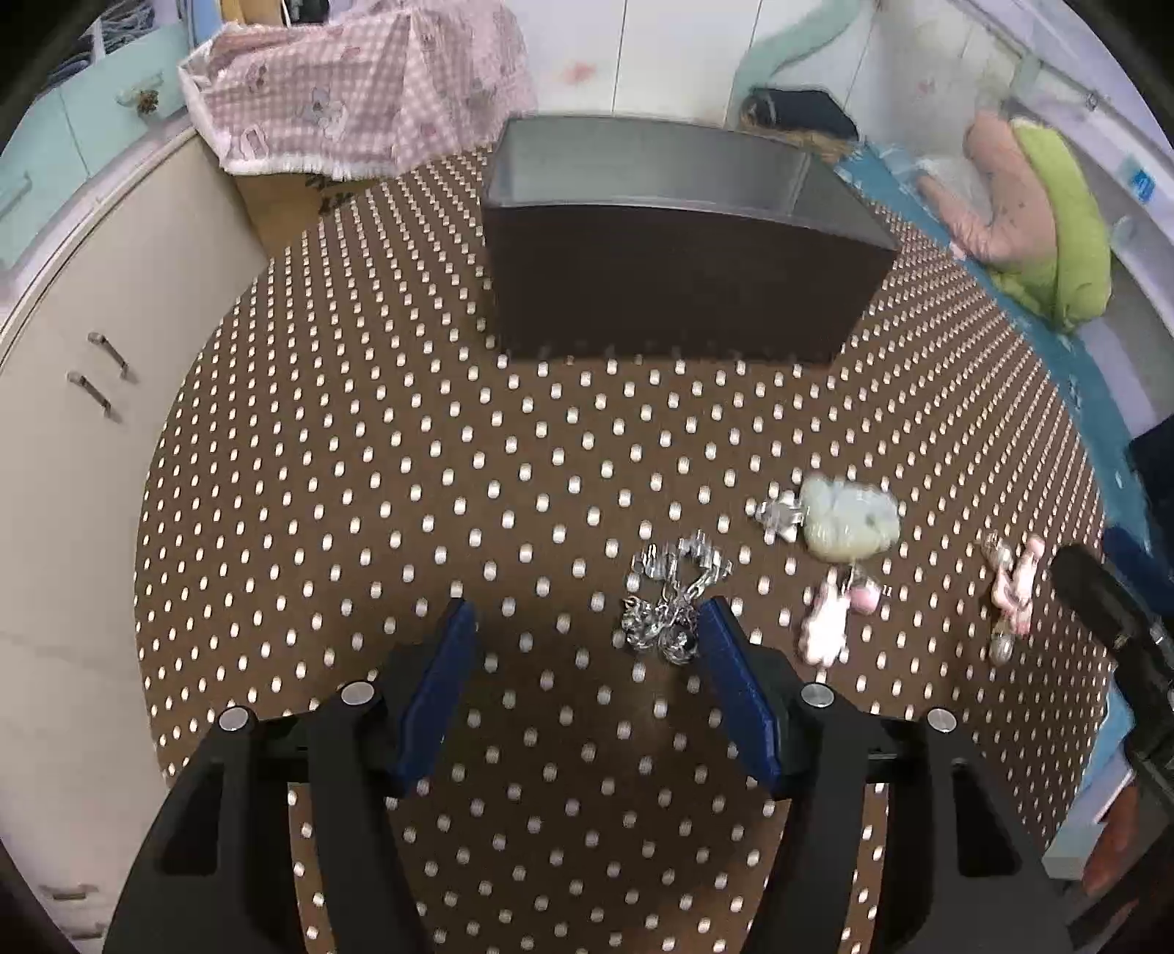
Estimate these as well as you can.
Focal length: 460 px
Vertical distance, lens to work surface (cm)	13.4
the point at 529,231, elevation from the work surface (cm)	6.0
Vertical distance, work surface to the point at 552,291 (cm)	3.5
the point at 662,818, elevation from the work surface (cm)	0.0
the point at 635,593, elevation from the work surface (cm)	0.0
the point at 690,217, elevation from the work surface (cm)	6.7
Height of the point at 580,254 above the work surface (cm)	5.1
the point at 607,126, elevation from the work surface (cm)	6.5
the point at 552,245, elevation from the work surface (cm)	5.4
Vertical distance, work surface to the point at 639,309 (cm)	2.7
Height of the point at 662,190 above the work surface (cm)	3.0
